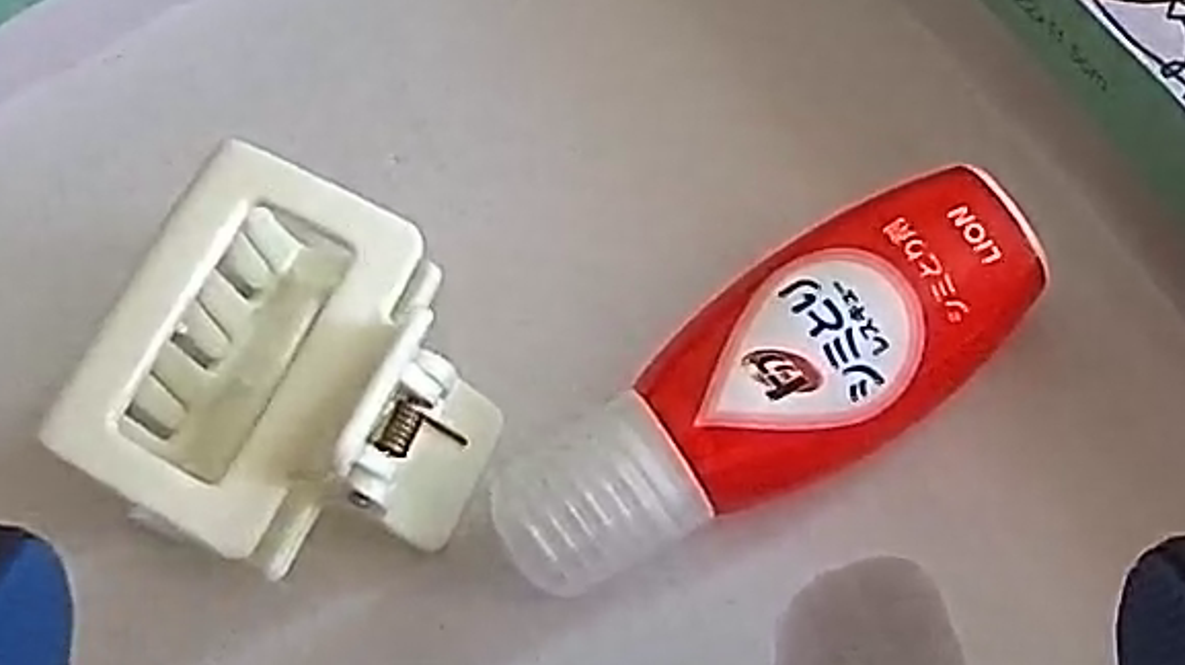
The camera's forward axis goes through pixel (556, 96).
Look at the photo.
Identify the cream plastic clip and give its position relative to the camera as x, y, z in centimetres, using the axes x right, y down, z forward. (-4.2, 2.7, 15.7)
